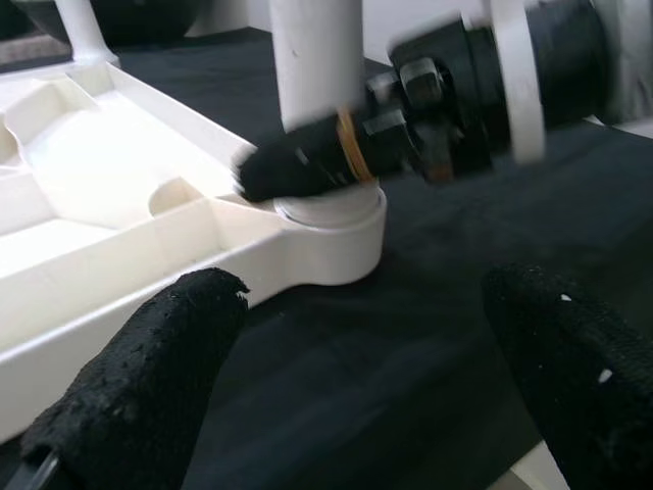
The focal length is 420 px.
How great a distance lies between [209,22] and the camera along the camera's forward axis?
85.4 cm

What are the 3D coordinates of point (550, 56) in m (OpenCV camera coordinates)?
(0.066, -0.057, 0.126)

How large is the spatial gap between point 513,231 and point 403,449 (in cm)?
15.3

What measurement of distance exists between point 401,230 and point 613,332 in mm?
193

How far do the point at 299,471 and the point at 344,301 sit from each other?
82mm

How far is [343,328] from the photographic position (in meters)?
0.20

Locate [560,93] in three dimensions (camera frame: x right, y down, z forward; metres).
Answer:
(0.072, -0.048, 0.131)

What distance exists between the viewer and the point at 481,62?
132mm

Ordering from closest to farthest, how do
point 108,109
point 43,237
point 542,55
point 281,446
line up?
point 542,55, point 281,446, point 43,237, point 108,109

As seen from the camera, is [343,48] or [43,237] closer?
[343,48]

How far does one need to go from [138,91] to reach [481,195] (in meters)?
0.38

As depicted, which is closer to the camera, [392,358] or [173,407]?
[173,407]

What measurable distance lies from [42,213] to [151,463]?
0.958 feet

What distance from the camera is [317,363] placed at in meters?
0.18

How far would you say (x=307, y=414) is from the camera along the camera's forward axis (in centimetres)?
16.2

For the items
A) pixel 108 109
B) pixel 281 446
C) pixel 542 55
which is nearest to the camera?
pixel 542 55

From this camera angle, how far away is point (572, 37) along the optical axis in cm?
12.4

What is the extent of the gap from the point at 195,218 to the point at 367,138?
0.385 feet

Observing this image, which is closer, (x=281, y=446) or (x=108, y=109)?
(x=281, y=446)

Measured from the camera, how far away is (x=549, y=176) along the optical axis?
11.90 inches

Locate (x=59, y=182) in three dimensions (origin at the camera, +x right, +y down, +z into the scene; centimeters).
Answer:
(-18.8, -4.5, 28.7)

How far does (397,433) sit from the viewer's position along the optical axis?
0.518 ft

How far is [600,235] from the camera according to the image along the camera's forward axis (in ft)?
0.81
